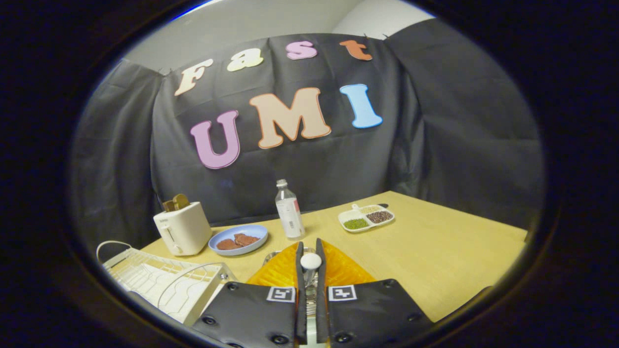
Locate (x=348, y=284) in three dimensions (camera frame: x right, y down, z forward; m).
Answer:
(0.022, 0.073, 0.070)

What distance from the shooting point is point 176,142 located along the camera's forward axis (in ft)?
2.301

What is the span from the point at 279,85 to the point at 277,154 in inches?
17.68

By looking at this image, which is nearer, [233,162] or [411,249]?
[411,249]

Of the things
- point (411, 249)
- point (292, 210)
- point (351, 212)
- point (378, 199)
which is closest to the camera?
point (411, 249)

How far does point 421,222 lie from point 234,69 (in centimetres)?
123.3

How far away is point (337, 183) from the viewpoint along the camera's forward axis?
0.764 meters

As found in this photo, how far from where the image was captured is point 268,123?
747 mm

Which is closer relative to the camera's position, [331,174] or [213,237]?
[213,237]

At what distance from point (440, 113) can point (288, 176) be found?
36.16 inches

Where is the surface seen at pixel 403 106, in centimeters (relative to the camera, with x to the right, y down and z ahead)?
(52.0, -43.7, 71.9)

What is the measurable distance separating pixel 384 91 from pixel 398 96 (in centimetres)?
8.8

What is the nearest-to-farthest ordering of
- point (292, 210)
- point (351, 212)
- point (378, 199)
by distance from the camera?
1. point (292, 210)
2. point (351, 212)
3. point (378, 199)

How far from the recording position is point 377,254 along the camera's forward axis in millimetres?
271

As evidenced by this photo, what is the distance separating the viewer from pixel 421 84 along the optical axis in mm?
644

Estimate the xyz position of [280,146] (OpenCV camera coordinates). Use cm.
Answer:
(-14.0, -15.1, 76.1)

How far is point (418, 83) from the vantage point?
66.7 centimetres

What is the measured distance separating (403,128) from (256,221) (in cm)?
97.0

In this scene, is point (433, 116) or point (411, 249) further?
point (433, 116)

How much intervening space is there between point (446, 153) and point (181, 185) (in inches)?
58.51

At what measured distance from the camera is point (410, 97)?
705 millimetres

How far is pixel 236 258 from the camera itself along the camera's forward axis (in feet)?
1.099

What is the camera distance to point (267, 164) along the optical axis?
2.511ft
